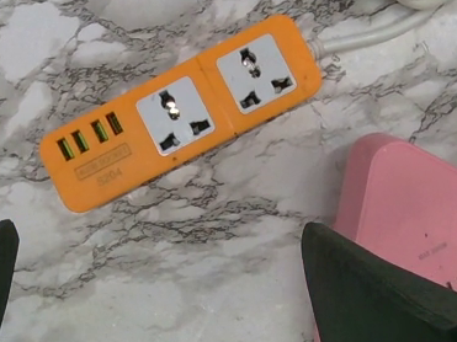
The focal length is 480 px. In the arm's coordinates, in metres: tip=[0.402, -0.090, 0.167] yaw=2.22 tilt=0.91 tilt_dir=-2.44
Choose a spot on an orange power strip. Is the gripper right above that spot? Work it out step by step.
Orange power strip: at (259, 73)
Where the gripper would land: (187, 210)
Error right in the picture ≈ 0.042 m
Error up in the picture ≈ 0.076 m
Picture right, in the arm's axes = (cos(yaw), sin(yaw)) = (cos(2.22), sin(2.22)) = (-0.605, 0.797)
Picture up, in the arm's axes = (-sin(yaw), cos(yaw)) = (-0.797, -0.605)
Move = error right × picture right + error up × picture up = 0.042 × (-0.605, 0.797) + 0.076 × (-0.797, -0.605) = (-0.086, -0.013) m
Target = tip + move = (0.402, -0.090) + (-0.086, -0.013) = (0.316, -0.103) m
Distance to move = √((-0.086)² + (-0.013)²) = 0.087 m
Lined up (within 0.02 m)? 0.087 ≥ 0.02, so no
